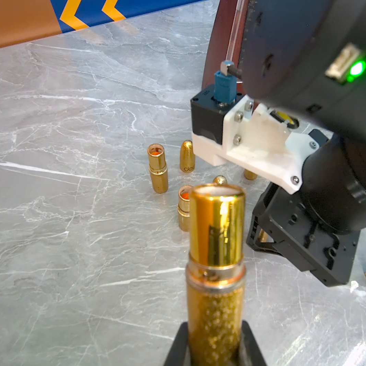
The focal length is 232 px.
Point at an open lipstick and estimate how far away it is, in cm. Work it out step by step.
Pixel: (157, 168)
Opposite edges: (154, 143), (162, 193)
Apparent size = √((162 - 154)² + (193 - 143)²) = 51 px
Physical size ≈ 5.7 cm
Distance = focal length × physical size / apparent size = 232 × 5.7 / 51 = 25.9 cm
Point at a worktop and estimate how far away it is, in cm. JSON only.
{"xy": [17, 250], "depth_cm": 22.2}
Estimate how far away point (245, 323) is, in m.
0.08
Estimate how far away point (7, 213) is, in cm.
23.9
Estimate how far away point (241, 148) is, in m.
0.17
